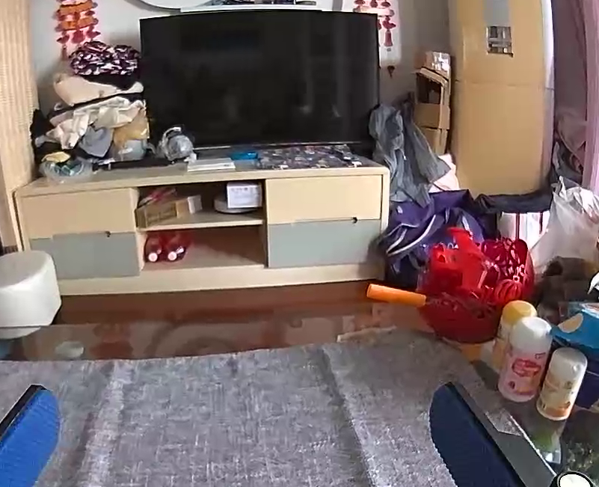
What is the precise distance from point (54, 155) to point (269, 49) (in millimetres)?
1065

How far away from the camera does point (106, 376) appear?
59.2 cm

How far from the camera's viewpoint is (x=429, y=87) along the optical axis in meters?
1.959

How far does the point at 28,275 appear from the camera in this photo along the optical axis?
135.0 cm

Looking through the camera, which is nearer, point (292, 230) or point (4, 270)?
point (4, 270)

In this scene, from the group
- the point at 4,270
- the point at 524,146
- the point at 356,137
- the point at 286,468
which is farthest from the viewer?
the point at 356,137

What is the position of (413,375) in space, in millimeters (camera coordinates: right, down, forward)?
(162, 181, 613)

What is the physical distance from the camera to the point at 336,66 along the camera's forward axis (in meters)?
2.041

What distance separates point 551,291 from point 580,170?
1.481m

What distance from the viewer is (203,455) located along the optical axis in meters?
0.465

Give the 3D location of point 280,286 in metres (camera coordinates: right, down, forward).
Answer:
(-0.078, 0.172, 1.863)

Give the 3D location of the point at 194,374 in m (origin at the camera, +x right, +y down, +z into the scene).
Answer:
(-0.143, 0.182, 0.612)

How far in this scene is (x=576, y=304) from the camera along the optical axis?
548mm

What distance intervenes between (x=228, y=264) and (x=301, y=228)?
0.329m

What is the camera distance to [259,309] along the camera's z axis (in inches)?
67.05

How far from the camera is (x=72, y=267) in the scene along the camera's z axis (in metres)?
1.703

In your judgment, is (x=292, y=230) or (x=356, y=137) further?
(x=356, y=137)

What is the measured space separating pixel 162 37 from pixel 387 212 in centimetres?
124.5

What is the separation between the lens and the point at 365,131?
7.008 ft

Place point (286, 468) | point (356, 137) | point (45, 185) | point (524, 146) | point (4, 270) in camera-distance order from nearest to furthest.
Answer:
1. point (286, 468)
2. point (4, 270)
3. point (45, 185)
4. point (524, 146)
5. point (356, 137)

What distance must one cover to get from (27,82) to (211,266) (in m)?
1.196

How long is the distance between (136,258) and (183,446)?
1389 mm
